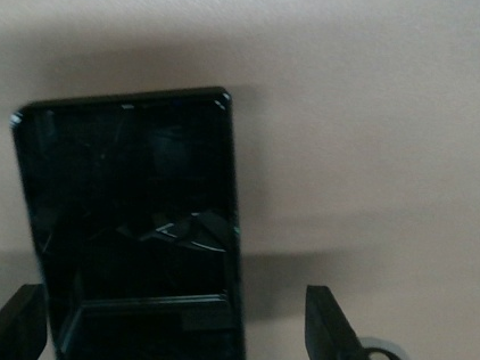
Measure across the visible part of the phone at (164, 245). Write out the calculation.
True span ≈ 6.7 cm
Endpoints: (36, 254), (238, 241)
Span in pixels = sqrt((238 - 36)^2 + (254 - 241)^2) = 202 px
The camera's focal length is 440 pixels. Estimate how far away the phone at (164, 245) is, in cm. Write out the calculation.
Depth = focal length * true span / span in pixels = 440 * 6.7 / 202 = 14.6 cm
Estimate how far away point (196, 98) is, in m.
0.135
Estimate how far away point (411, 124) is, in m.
0.159
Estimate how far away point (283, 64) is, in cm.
15.1
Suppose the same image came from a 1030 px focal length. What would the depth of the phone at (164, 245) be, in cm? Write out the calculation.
Depth = focal length * true span / span in pixels = 1030 * 6.7 / 202 = 34.2 cm
